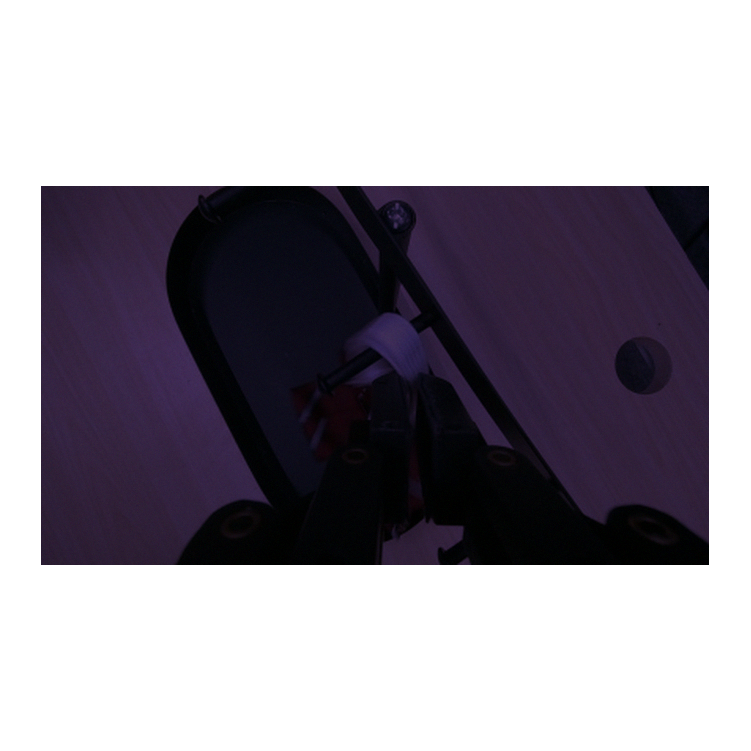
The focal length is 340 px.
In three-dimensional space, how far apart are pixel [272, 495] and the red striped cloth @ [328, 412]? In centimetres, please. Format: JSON {"estimate_cm": 8.1}
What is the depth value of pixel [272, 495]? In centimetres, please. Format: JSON {"estimate_cm": 27.9}
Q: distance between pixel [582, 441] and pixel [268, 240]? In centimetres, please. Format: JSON {"estimate_cm": 31.5}
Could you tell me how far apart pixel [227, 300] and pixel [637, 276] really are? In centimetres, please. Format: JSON {"estimate_cm": 35.4}
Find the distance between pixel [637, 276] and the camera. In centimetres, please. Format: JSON {"estimate_cm": 29.6}
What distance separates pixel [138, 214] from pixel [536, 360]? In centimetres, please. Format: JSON {"estimate_cm": 36.7}
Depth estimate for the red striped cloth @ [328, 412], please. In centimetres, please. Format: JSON {"estimate_cm": 28.1}
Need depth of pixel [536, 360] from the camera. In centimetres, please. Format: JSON {"estimate_cm": 29.0}
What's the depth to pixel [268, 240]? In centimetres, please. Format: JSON {"estimate_cm": 29.2}
